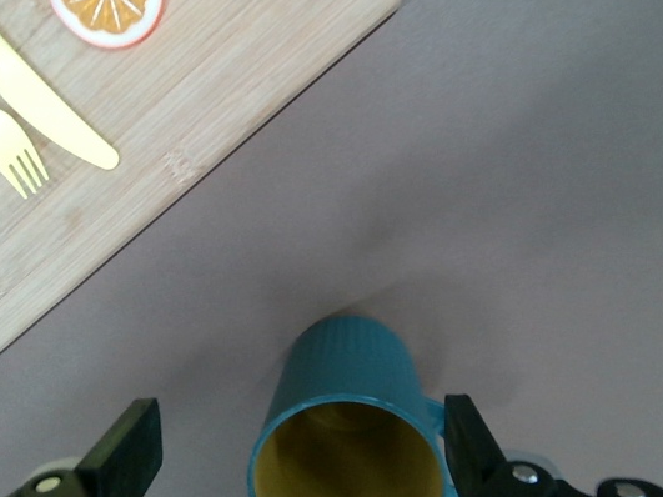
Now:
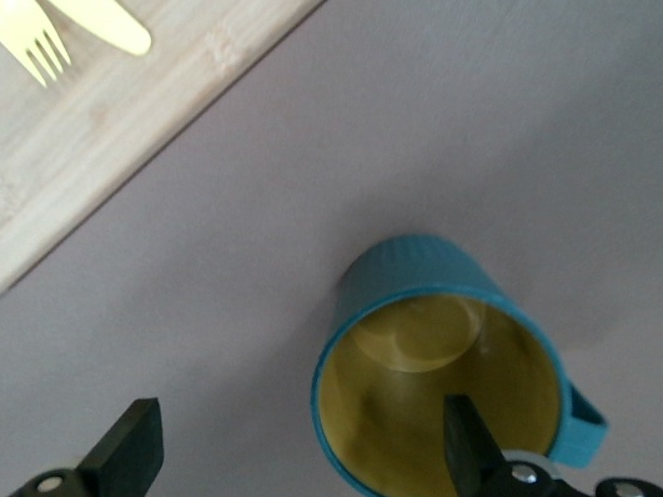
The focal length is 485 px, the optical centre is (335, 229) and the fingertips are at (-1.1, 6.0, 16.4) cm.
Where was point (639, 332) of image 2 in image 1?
[539, 395]
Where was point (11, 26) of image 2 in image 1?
out of view
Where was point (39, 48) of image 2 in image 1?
[20, 162]
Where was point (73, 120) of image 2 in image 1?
[50, 222]
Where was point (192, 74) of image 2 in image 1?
[155, 185]
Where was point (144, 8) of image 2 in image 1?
[112, 130]
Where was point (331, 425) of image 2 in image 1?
[262, 488]
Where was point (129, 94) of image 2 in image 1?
[99, 201]
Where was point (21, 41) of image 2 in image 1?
[5, 158]
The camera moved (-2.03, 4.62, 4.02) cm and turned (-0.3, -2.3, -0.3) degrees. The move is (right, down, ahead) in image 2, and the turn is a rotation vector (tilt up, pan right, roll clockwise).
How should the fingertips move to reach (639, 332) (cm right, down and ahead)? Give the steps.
Same point in image 1: (539, 395)
Lens distortion: small
With the camera's turn undone = (539, 395) rotated by (0.3, 2.3, 0.3) degrees = (561, 396)
Parallax in x = 561 - 639 = -78 px
Pixels from centre = 561 - 335 = 226 px
Depth = (focal length × move right - pixels from centre × move ahead) / parallax = (485 × (-2.03) - 226 × 4.02) / (-78) = (-984.55 - 908.52) / (-78) = -1893.07 / (-78) = 24.3 cm
Right of the camera ≈ 15.5 cm
Down from the camera ≈ 5.2 cm
Offset = (right, down, depth) - fingertips = (15.5, 5.2, 24.3) - (-1.1, 6.0, 16.4) = (16.6, -0.8, 7.9) cm
Between the fingers? no
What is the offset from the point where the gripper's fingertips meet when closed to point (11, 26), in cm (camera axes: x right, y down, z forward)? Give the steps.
Same point in image 1: out of view, so can't triangulate
Depth by eye ≈ 21.6 cm
Right of the camera ≈ -14.6 cm
Down from the camera ≈ -9.1 cm
Offset = (right, down, depth) - fingertips = (-14.6, -9.1, 21.6) - (-1.1, 6.0, 16.4) = (-13.5, -15.1, 5.2) cm
Between the fingers? no
